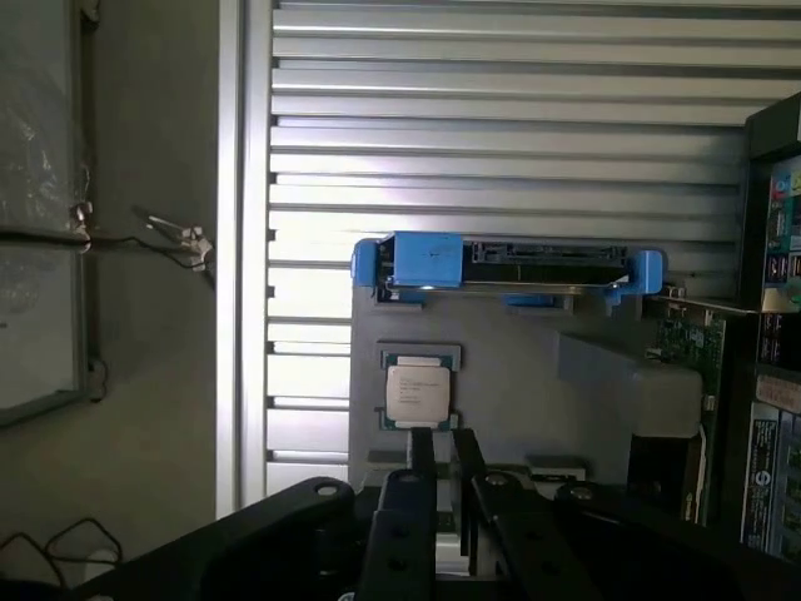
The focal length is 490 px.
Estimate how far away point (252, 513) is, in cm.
9.3
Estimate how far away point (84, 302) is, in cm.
114.2
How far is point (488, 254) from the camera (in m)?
0.19
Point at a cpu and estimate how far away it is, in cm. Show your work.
Position in the image: (417, 390)
Edges: (386, 391), (449, 391)
Apparent size = 449 - 386 = 63 px
Physical size ≈ 4.3 cm
Distance from the camera = focal length · physical size / apparent size = 490 · 4.3 / 63 = 33.4 cm
